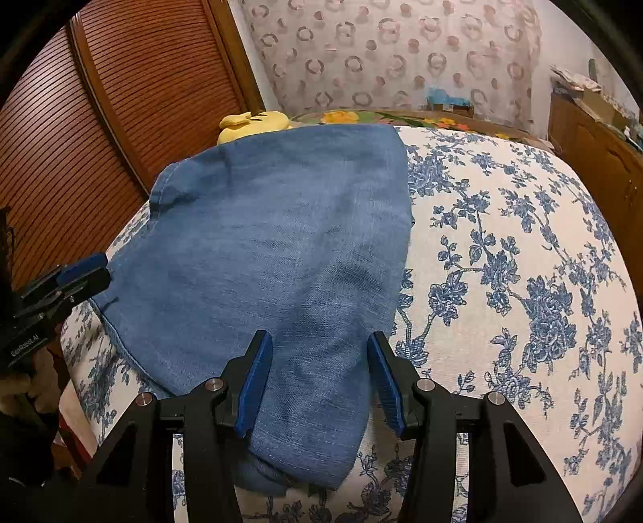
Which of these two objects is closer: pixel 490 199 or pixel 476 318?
pixel 476 318

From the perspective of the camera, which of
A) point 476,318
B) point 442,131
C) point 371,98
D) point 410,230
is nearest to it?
point 476,318

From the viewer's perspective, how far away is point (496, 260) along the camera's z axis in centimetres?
14.4

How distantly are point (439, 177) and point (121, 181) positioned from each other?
0.940 metres

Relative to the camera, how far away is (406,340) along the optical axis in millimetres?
130

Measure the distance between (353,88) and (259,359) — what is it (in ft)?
6.648

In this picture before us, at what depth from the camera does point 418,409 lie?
69mm

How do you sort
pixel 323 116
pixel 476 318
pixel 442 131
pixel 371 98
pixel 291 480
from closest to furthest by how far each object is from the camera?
1. pixel 291 480
2. pixel 476 318
3. pixel 442 131
4. pixel 323 116
5. pixel 371 98

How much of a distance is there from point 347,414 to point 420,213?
0.157 meters

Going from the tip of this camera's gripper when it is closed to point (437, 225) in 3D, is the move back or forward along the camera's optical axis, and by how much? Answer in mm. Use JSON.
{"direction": "forward", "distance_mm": 46}

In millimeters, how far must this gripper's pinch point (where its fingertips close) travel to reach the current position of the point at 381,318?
35

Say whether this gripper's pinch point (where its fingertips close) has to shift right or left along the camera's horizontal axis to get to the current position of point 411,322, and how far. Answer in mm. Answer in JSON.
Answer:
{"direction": "right", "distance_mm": 50}

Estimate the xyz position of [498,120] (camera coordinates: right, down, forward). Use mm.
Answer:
(1280, -1126, 1224)

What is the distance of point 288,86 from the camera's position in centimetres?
161.0

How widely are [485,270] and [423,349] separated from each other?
0.072 metres

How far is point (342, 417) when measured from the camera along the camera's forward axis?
0.337 feet

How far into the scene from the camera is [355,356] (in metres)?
0.120

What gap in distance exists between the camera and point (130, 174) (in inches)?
25.71

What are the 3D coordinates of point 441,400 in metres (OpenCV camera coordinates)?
(0.039, 0.040, 0.068)

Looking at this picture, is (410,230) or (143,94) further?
(143,94)

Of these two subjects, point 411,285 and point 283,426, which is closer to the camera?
point 283,426

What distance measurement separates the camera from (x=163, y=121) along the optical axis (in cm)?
66.6

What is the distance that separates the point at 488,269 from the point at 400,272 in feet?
0.205

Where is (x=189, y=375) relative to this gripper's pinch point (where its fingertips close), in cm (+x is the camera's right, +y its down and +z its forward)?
(-8.1, 2.4, 0.0)

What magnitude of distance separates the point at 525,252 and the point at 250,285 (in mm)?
200

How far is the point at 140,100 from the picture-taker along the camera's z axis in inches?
21.19

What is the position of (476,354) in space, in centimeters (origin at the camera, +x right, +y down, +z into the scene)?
(8.4, 4.2, 11.4)
